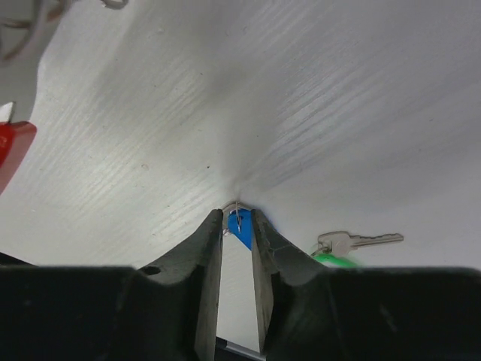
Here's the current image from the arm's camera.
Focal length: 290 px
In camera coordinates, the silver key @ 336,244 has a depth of 18.6 centimetres.
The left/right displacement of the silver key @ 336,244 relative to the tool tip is 6.3 centimetres right.
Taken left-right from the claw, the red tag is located 6.0 centimetres left.
